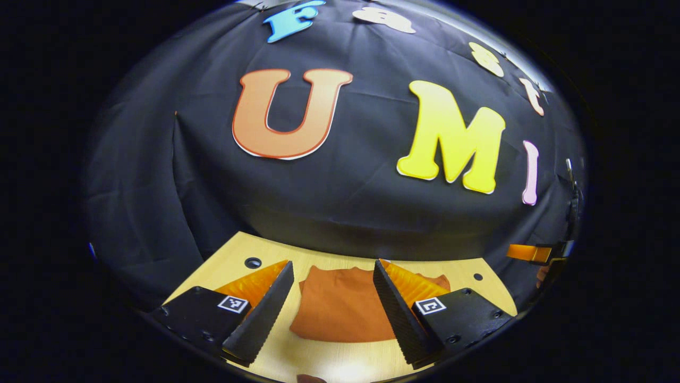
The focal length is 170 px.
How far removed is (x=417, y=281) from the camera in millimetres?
100

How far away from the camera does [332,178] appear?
0.400m

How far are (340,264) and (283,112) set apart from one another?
50.5 cm

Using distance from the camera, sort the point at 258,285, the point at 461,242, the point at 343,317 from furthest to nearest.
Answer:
1. the point at 461,242
2. the point at 343,317
3. the point at 258,285

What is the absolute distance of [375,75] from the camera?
0.985 feet

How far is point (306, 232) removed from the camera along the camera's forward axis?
0.481 meters

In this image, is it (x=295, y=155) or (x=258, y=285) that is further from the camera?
(x=295, y=155)

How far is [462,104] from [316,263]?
65.7 centimetres

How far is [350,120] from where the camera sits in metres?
0.346

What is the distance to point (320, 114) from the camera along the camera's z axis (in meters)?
0.344

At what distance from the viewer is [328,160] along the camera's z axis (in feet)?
1.260

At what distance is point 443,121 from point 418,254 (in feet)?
1.564

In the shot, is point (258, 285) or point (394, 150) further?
point (394, 150)

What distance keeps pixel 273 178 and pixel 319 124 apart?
18.6 centimetres

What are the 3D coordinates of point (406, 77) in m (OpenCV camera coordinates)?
(0.164, -0.319, 0.292)

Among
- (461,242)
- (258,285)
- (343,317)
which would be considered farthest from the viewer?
(461,242)

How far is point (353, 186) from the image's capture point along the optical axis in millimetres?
405

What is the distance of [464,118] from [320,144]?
1.238 feet

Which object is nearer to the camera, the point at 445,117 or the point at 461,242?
the point at 445,117

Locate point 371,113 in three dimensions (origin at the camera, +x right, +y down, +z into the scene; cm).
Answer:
(7.5, -20.6, 33.5)

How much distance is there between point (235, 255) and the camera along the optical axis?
429mm

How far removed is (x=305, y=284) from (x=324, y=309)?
0.324 feet

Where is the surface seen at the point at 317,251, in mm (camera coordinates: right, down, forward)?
(-66, 211, 525)
